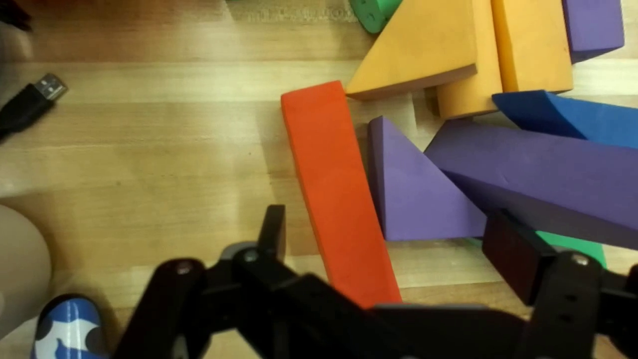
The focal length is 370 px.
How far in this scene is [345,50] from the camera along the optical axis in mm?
251

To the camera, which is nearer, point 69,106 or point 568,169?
point 568,169

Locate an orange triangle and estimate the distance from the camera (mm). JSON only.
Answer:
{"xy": [423, 44], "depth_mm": 194}

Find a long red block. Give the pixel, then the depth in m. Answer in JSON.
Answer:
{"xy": [338, 194], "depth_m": 0.212}

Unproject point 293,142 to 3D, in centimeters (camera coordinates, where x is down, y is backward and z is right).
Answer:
(-2.1, -21.1, -1.5)

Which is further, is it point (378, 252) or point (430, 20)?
point (378, 252)

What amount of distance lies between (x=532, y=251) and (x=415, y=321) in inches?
2.40

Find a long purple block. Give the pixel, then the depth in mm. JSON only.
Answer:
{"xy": [543, 170], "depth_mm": 186}

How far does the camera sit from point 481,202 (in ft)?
0.743

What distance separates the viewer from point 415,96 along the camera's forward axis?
0.255 m

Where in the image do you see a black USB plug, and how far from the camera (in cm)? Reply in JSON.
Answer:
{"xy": [29, 105], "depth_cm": 22.4}

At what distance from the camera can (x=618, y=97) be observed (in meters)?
0.271

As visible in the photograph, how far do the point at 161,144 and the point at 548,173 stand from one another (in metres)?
0.225

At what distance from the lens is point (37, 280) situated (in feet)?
0.681

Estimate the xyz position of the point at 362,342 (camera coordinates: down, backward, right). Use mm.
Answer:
(32, -73, 8)

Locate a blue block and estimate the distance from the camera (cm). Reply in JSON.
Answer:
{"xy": [593, 117], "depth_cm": 19.9}

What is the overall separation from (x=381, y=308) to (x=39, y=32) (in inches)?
10.53

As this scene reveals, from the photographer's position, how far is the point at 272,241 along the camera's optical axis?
12.4 cm

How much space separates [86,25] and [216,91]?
0.090 metres

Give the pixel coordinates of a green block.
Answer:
[573,246]

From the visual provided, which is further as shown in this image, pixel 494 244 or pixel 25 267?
pixel 25 267

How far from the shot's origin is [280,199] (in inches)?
9.66

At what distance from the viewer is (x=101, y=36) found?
235 mm
